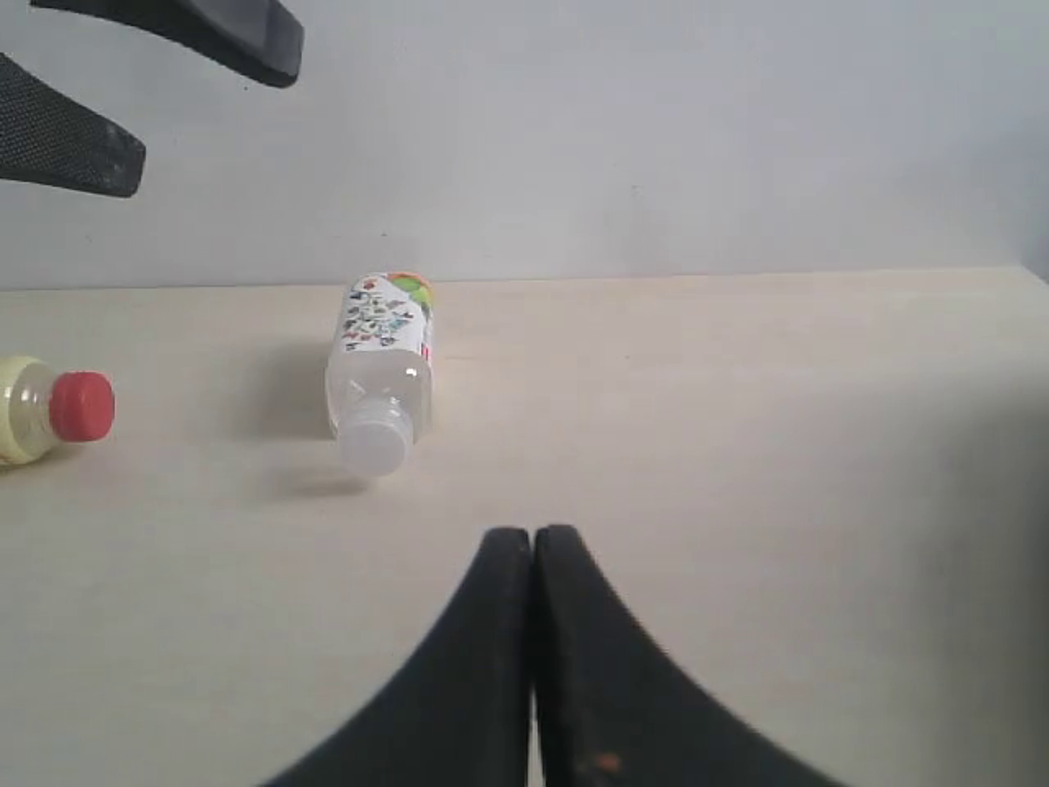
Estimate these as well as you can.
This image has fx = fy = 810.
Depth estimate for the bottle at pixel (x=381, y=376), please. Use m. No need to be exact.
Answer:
0.45 metres from the camera.
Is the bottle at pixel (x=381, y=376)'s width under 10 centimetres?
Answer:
yes
